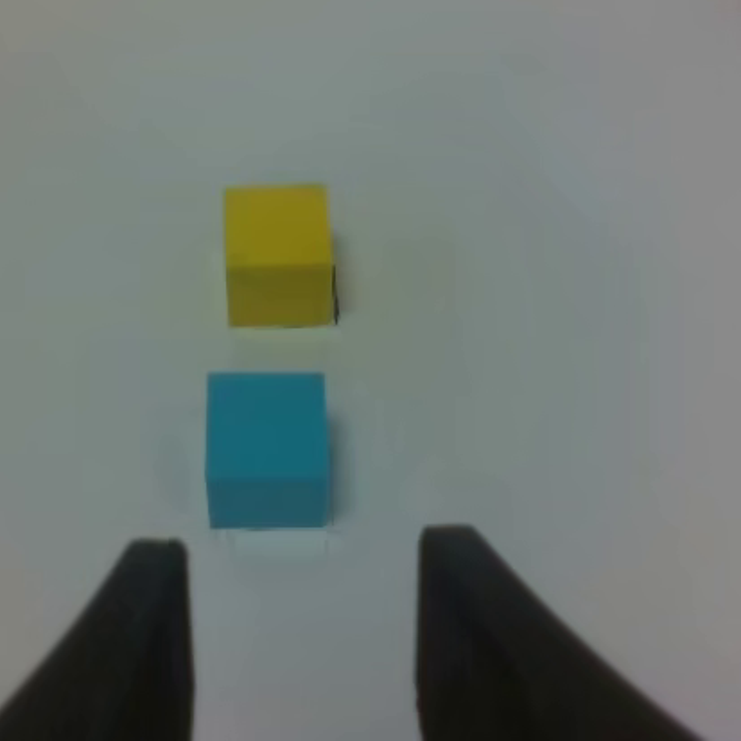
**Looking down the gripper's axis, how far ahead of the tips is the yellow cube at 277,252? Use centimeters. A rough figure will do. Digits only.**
29

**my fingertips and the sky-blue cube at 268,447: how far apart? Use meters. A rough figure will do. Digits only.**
0.24

